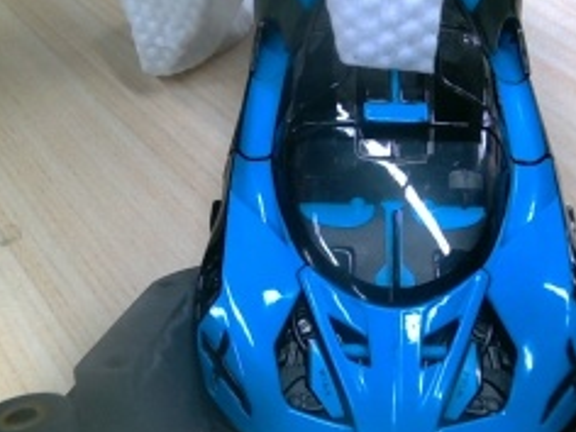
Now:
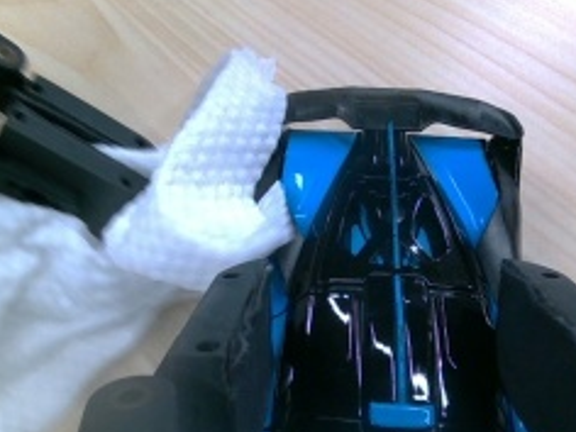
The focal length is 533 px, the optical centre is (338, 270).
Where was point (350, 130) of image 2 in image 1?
out of view
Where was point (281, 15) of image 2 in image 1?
out of view
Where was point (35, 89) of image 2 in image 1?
moved
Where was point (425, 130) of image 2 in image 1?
out of view
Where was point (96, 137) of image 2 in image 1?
out of view
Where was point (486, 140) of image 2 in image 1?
out of view
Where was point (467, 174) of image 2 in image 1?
out of view
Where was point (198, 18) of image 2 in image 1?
out of view
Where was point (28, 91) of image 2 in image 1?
moved
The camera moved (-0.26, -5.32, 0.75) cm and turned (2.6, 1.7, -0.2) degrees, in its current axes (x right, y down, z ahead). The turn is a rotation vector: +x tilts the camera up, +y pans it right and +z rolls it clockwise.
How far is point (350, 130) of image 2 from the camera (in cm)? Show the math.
Match in image 1: out of view, so can't triangulate
Estimated depth: about 13.4 cm
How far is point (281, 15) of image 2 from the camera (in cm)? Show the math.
Match in image 1: out of view, so can't triangulate
Estimated depth: about 21.5 cm
